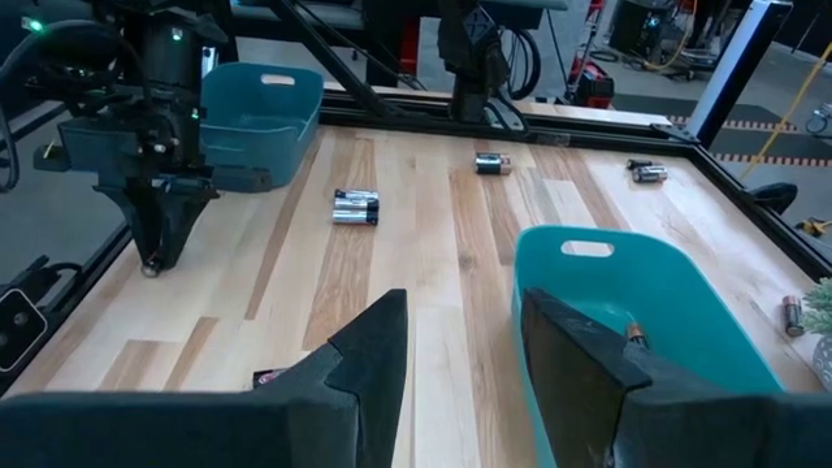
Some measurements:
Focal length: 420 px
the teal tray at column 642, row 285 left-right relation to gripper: right
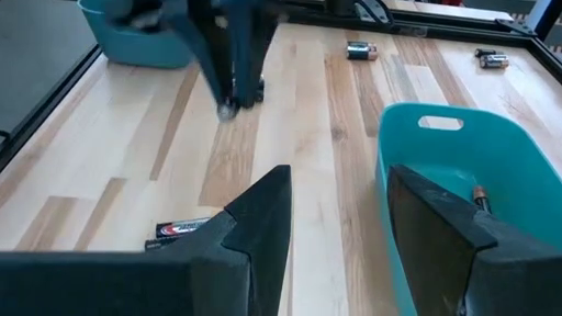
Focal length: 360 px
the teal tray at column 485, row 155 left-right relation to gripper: right
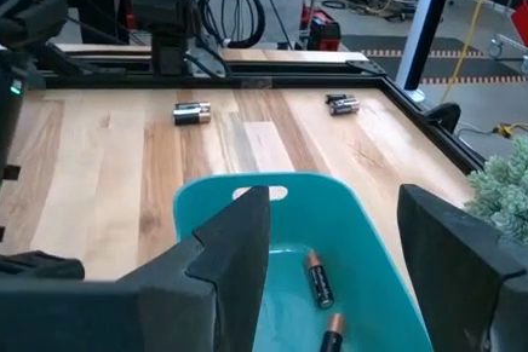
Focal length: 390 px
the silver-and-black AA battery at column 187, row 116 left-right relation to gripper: left
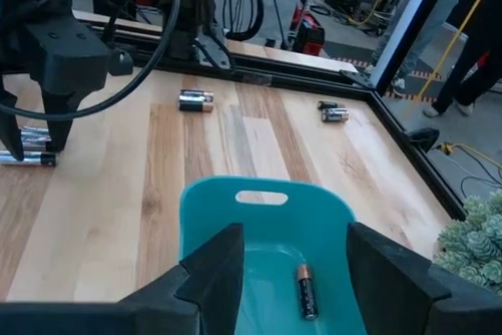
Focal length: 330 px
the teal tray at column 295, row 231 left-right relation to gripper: right
